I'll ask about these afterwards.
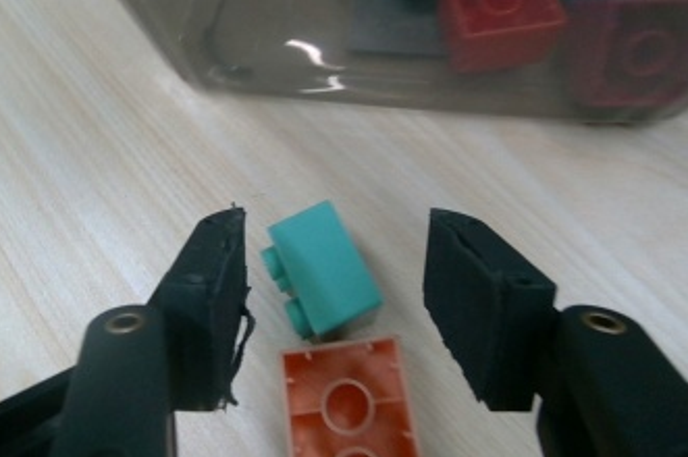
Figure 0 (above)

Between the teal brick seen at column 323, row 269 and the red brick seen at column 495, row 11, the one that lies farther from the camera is the red brick.
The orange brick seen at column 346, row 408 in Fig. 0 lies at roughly 115 mm from the camera.
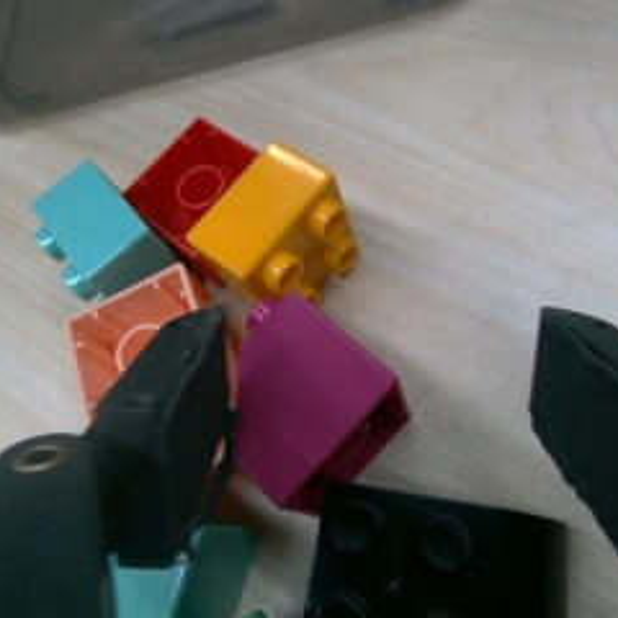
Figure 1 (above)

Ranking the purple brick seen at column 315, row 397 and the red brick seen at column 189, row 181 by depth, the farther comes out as the red brick.
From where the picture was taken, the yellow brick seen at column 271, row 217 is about 123 mm away.
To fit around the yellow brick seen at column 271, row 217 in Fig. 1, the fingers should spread 33 mm.
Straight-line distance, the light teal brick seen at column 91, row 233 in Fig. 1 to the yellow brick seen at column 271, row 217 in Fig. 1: 44 mm.
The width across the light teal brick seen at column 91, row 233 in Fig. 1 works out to 20 mm.
